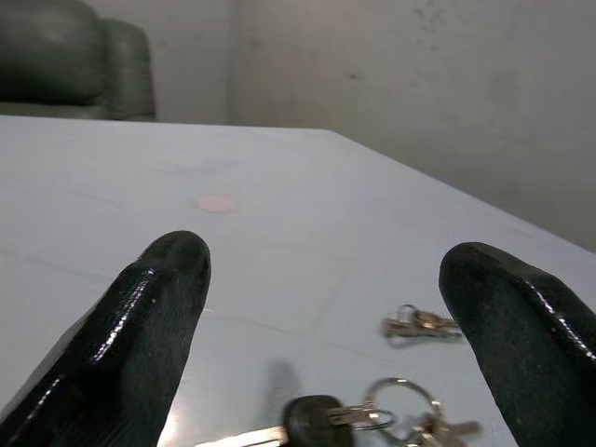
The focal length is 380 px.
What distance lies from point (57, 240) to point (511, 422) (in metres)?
0.34

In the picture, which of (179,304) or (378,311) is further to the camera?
(378,311)

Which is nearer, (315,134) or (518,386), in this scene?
(518,386)

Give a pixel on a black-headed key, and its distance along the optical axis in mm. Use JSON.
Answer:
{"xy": [312, 420], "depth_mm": 183}

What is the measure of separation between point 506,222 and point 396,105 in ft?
1.44

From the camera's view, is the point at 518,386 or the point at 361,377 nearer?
the point at 518,386

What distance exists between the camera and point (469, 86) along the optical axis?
80.0cm

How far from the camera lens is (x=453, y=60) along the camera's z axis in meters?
0.81

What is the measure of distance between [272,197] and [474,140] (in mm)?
550

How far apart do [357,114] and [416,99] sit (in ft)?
0.53

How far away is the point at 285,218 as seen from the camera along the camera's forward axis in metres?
0.41

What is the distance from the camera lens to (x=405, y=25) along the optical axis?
83.6cm

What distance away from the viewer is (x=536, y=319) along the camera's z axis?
0.07m

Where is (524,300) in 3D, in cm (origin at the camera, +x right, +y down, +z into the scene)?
(4.2, 1.4, 7.1)

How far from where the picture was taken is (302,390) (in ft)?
0.68

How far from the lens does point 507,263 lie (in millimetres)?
81

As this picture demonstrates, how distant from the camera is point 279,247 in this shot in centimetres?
35.2

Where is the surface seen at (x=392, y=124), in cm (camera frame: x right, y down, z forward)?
(20.9, -22.8, 87.0)
